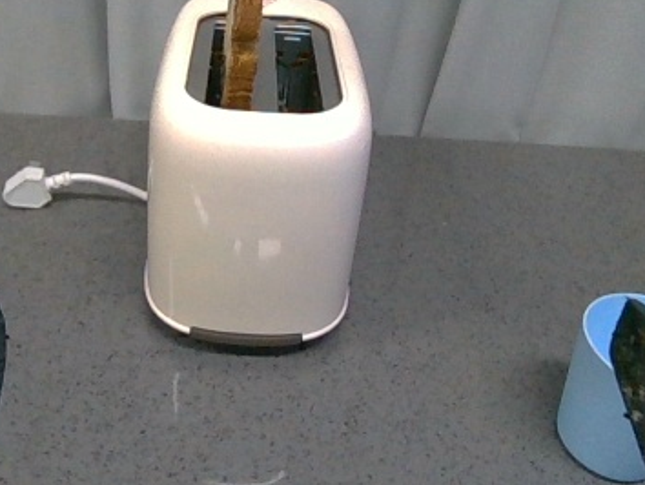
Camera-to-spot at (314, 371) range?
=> Roughly 46.9 cm.
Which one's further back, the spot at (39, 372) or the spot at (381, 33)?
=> The spot at (381, 33).
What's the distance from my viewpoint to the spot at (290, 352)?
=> Roughly 47.8 cm.
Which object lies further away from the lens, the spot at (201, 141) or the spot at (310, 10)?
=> The spot at (310, 10).
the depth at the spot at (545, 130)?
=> Roughly 73.6 cm.
